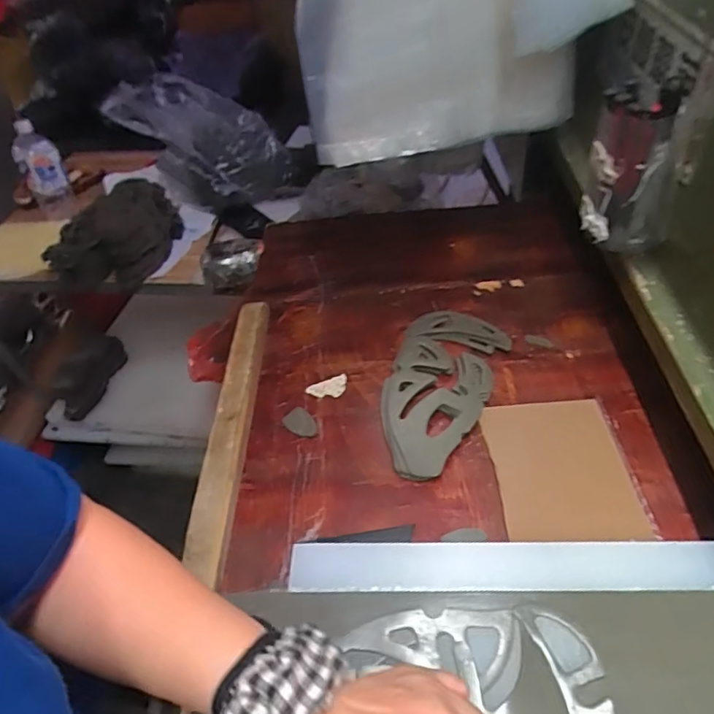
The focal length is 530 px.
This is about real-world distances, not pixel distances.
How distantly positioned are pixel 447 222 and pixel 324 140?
269 mm

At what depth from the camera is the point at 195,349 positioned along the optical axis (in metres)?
1.006

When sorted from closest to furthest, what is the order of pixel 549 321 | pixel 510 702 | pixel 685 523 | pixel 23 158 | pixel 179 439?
pixel 510 702 → pixel 685 523 → pixel 549 321 → pixel 23 158 → pixel 179 439

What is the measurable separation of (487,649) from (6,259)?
1.104 metres

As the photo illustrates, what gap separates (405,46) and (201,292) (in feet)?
2.306

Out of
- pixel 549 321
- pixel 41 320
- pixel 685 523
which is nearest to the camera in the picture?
pixel 685 523

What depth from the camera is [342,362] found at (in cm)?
60.5

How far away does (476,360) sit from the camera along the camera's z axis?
1.872 ft

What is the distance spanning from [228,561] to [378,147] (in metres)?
0.416

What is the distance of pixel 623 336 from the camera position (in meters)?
0.583

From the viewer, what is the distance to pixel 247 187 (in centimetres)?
114.8

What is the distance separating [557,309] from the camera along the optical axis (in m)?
0.631

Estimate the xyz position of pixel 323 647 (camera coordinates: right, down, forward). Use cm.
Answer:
(-1.9, 16.5, 30.2)

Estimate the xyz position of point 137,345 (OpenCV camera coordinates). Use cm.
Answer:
(-62.5, -3.2, 151.8)

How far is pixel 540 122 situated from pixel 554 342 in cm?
23.6

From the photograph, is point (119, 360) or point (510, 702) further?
point (119, 360)

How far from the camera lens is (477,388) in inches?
21.62

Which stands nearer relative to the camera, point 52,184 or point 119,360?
point 52,184

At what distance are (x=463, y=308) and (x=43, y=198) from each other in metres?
0.999

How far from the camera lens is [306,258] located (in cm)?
73.7

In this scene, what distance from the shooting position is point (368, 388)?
22.45 inches

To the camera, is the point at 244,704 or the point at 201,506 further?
the point at 201,506

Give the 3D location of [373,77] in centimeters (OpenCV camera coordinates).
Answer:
(1.5, -24.7, 47.2)
